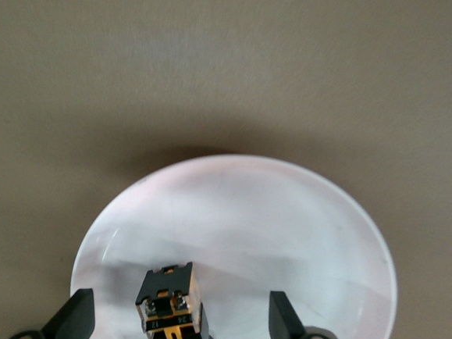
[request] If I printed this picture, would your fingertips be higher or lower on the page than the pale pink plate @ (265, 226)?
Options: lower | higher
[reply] lower
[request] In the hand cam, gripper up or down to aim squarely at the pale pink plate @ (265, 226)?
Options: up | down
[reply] up
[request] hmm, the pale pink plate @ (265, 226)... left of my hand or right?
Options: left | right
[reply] right
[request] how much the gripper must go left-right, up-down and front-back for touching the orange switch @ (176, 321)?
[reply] left by 0.4 cm; down by 0.8 cm; back by 0.8 cm
